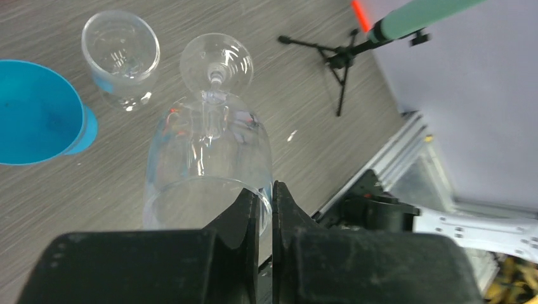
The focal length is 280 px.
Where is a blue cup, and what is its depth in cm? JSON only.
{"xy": [47, 121], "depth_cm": 27.4}
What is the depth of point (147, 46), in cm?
24.3
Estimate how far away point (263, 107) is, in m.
0.485
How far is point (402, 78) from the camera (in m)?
0.637
